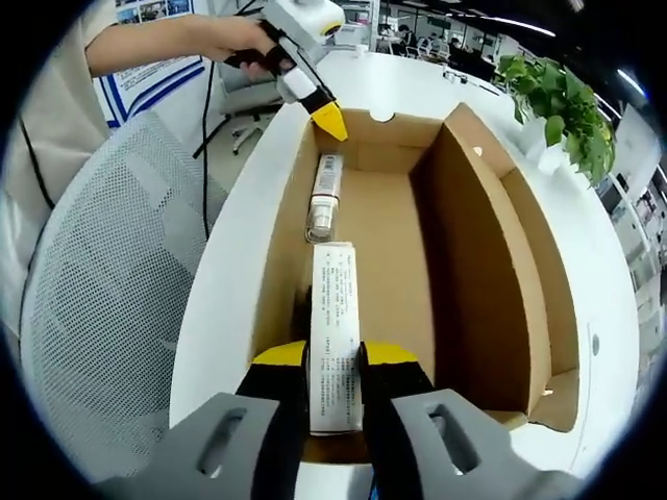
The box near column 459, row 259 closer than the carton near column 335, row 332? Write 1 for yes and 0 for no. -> 0
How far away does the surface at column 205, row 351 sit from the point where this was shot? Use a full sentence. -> In camera coordinates, the surface at column 205, row 351 has a depth of 16.1 centimetres.
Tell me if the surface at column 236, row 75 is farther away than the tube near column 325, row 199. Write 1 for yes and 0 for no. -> 1
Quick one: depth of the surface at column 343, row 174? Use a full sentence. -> From the lens, the surface at column 343, row 174 is about 27.4 centimetres away.
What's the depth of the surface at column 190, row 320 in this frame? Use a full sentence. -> The range from the camera to the surface at column 190, row 320 is 17.6 centimetres.
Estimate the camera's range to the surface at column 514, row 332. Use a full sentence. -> The distance from the camera to the surface at column 514, row 332 is 9.7 centimetres.
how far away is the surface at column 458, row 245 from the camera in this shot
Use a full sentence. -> The camera sees the surface at column 458, row 245 at a depth of 18.1 centimetres.
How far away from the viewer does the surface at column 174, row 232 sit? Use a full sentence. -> From the viewpoint of this photo, the surface at column 174, row 232 is 20.6 centimetres away.
